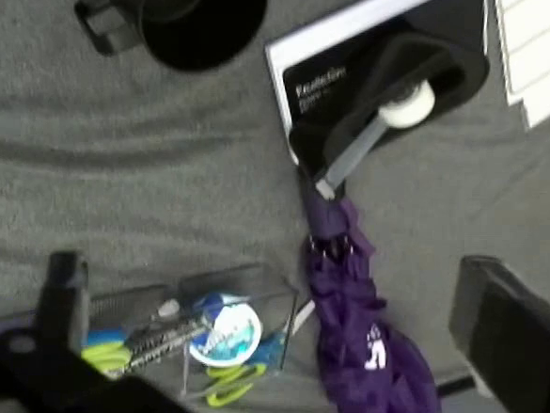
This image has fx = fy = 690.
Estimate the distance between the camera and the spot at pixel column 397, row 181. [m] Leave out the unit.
0.729

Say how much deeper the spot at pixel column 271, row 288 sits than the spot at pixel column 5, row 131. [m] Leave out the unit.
0.245

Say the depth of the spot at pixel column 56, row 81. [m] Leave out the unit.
0.495

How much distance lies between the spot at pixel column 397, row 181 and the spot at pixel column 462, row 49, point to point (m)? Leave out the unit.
0.173

